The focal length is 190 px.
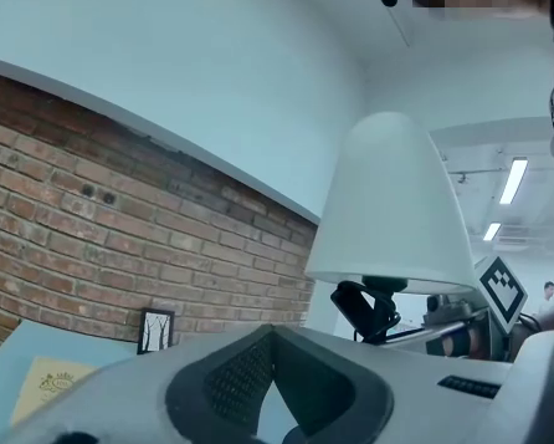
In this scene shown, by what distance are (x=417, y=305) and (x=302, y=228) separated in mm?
3731

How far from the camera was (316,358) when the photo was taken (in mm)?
68

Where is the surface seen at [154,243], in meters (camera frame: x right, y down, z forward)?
(-0.404, 0.067, 0.549)

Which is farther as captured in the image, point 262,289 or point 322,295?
point 322,295

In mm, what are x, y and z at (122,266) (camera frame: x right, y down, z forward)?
(-486, 136, 476)

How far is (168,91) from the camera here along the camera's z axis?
45.6 centimetres

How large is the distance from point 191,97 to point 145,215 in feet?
1.337

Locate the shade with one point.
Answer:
[396,210]

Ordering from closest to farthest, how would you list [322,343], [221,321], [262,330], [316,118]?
[322,343] < [262,330] < [221,321] < [316,118]

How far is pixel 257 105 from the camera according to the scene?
676 mm

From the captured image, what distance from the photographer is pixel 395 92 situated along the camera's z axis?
1222 millimetres

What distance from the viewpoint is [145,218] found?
0.534m

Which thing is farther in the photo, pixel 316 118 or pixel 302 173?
pixel 316 118

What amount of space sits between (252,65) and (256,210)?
0.634m

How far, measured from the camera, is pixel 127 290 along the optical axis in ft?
1.570

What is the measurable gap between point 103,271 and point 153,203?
10.67 inches

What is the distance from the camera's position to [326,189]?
940 mm

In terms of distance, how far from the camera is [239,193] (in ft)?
2.524
